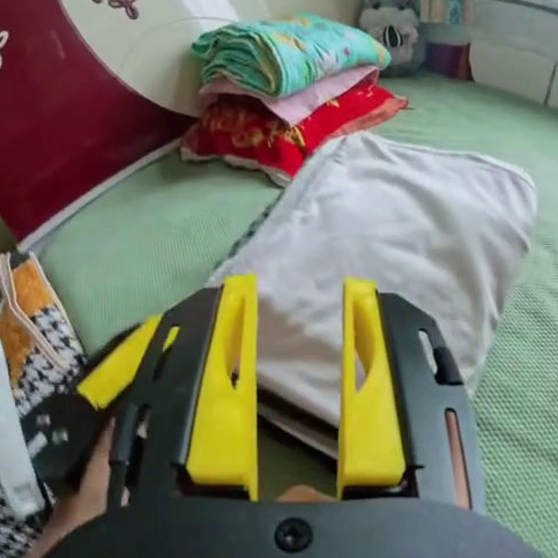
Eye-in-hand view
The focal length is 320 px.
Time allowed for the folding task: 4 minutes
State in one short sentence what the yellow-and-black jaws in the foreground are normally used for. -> They are used to grip and pick up objects.
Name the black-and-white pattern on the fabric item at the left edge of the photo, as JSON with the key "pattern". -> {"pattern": "houndstooth"}
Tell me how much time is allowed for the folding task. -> 4 minutes
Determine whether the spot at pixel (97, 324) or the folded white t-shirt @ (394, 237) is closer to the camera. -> the folded white t-shirt @ (394, 237)
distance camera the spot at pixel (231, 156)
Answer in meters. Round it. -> about 0.76 m
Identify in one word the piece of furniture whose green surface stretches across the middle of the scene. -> Bed
